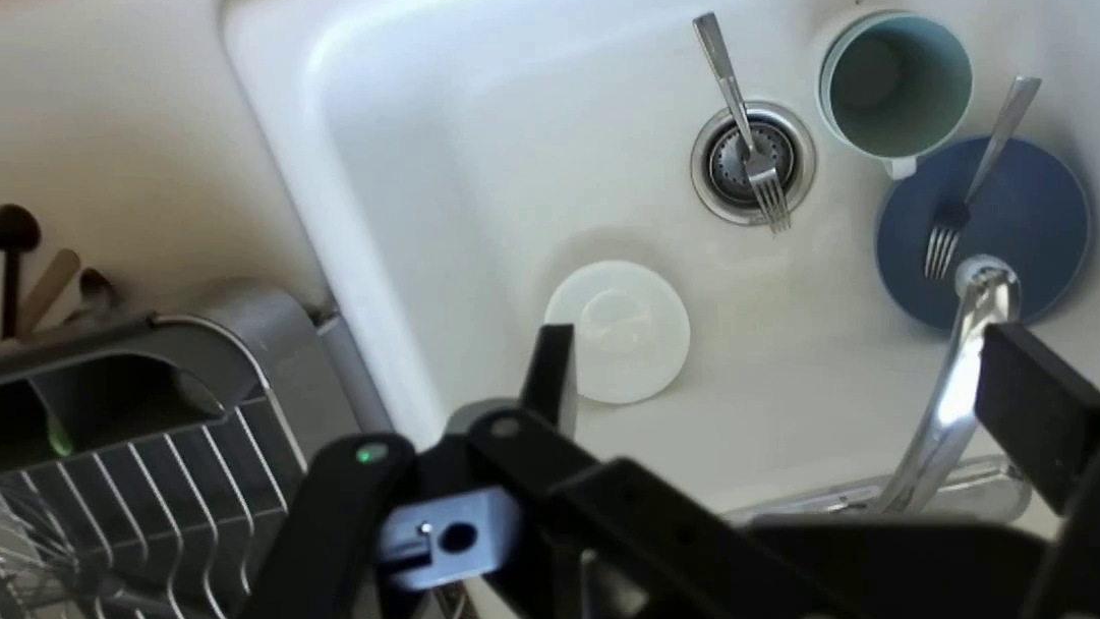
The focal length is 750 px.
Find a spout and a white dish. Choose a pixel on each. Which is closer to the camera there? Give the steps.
Spout: pixel (953, 384), depth ≈ 37.9 cm
White dish: pixel (634, 332), depth ≈ 69.5 cm
Comparison: 37.9 < 69.5
Closer to the camera: spout
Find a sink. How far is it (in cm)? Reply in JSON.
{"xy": [470, 202], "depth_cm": 66.7}
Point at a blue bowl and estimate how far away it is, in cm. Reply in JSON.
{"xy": [1040, 211], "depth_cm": 61.6}
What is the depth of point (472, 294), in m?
0.637
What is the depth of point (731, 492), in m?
0.564
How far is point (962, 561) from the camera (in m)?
0.089
